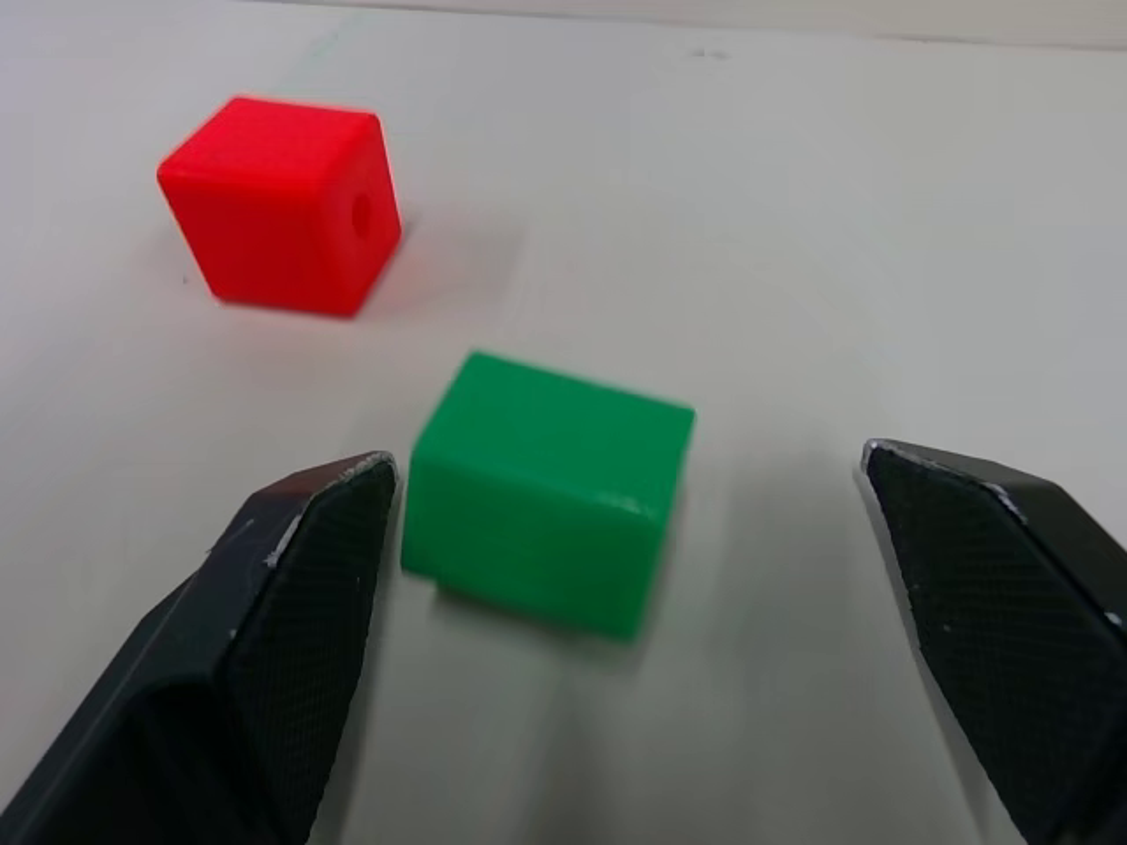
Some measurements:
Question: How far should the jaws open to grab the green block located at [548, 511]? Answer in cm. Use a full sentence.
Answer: Width-wise, the green block located at [548, 511] comes in at 3.2 centimetres.

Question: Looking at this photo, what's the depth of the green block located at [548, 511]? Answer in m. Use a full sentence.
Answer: The camera is separated from the green block located at [548, 511] by 0.080 metres.

